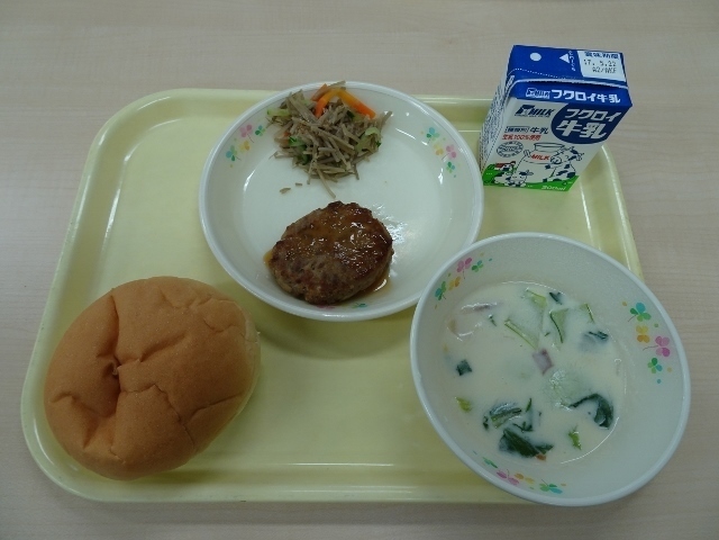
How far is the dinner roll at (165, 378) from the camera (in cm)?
25.8
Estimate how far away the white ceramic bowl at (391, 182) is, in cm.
31.6
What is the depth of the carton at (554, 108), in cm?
32.5
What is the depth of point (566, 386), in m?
0.243
